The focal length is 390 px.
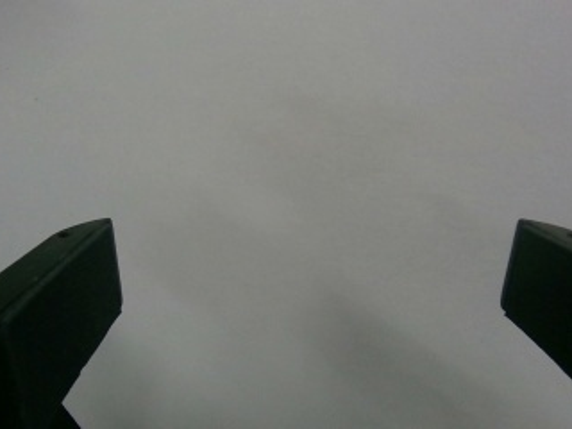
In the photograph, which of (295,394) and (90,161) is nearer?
(295,394)

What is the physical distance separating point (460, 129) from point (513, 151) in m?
0.025

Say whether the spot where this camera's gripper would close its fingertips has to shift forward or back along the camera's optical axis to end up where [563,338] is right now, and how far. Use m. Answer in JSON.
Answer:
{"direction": "back", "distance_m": 0.034}

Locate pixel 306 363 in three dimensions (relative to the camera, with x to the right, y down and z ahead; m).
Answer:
(0.008, 0.055, 0.144)

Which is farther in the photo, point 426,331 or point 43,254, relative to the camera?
point 426,331

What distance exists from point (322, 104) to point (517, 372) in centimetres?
14.0

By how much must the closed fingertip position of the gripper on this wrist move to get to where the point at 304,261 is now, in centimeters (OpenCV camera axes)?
(0.3, 1.3, 4.8)

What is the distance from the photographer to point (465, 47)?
0.677 feet

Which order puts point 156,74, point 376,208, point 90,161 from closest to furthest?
point 376,208 < point 90,161 < point 156,74

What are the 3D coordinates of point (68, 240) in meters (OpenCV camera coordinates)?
(-0.044, 0.005, 0.077)

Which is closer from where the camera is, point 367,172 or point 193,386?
point 193,386

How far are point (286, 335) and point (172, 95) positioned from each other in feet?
0.453

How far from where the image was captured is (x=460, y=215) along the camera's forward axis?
0.165 meters

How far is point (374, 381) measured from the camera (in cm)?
14.0

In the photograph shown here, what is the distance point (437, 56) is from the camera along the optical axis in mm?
205

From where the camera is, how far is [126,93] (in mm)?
209

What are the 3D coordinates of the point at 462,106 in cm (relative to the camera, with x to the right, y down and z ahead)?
(8.5, -5.2, 19.0)

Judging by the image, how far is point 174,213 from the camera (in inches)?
6.87

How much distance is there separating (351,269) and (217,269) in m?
0.055

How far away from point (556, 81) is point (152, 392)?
0.753 feet

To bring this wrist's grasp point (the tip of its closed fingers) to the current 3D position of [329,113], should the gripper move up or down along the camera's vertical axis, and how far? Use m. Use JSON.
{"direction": "up", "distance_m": 0.056}

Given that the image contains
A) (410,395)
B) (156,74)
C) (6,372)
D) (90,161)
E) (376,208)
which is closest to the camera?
(6,372)

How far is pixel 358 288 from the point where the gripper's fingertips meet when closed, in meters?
0.053

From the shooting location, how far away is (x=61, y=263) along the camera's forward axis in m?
0.068

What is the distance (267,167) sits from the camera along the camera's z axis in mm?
182

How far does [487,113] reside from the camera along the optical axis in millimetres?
187

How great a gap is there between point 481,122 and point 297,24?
115mm
